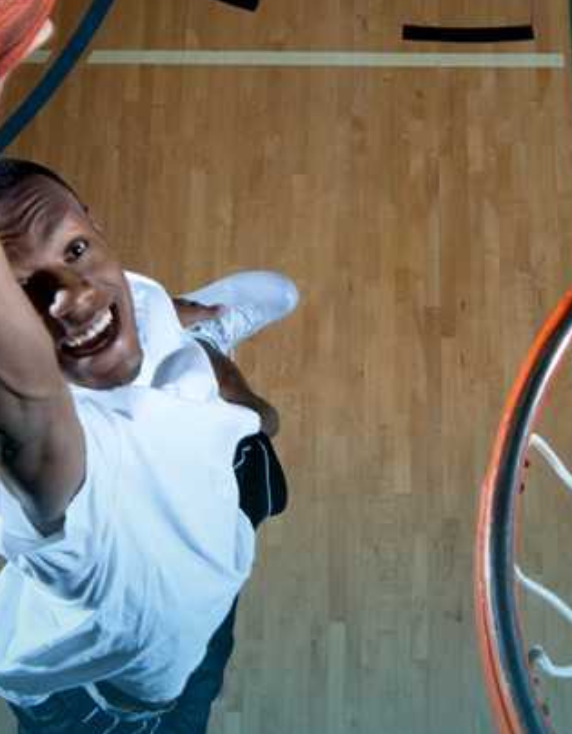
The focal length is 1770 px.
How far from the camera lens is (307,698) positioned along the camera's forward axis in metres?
3.38

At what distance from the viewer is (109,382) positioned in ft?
11.1

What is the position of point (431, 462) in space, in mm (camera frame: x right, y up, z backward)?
(294, -193, -3577)

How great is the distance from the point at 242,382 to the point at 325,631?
0.54 meters

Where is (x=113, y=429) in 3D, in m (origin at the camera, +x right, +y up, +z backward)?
(-0.32, -0.12, -3.25)

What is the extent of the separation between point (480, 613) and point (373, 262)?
1.34 metres

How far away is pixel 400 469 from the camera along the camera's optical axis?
3572mm

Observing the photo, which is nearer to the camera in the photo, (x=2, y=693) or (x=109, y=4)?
(x=2, y=693)

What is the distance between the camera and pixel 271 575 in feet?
11.4

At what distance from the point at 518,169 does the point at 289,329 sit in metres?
0.64

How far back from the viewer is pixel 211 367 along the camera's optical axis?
11.7 feet

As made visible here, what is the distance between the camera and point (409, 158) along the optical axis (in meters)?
3.92

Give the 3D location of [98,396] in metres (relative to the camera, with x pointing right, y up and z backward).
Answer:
(-0.35, -0.06, -3.35)

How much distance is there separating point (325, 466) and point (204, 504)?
12.1 inches

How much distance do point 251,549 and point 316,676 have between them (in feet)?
0.92

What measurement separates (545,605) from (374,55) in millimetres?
1373

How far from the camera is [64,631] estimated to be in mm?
3296

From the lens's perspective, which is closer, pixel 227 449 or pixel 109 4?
pixel 227 449

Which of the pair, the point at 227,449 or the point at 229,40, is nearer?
the point at 227,449

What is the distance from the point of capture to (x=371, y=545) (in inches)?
138

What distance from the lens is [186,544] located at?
3.36 metres
